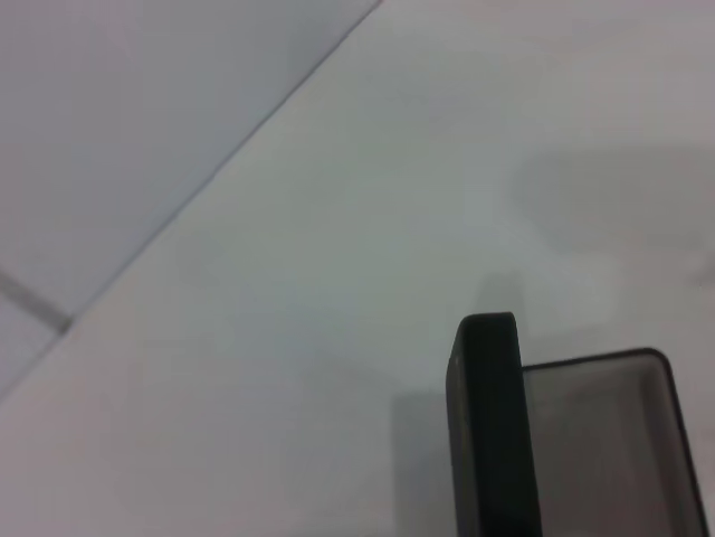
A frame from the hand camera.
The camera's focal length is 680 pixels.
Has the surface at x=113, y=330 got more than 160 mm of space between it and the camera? yes
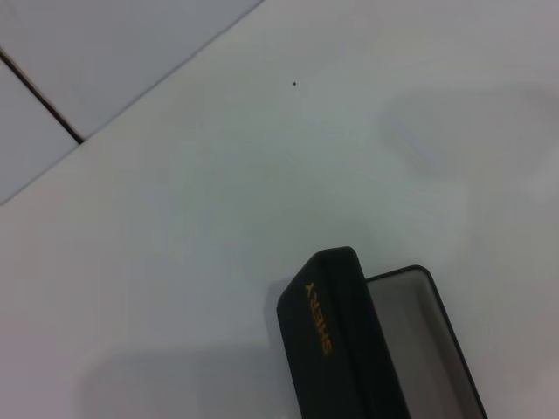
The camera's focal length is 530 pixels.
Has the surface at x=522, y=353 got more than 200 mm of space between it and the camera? yes
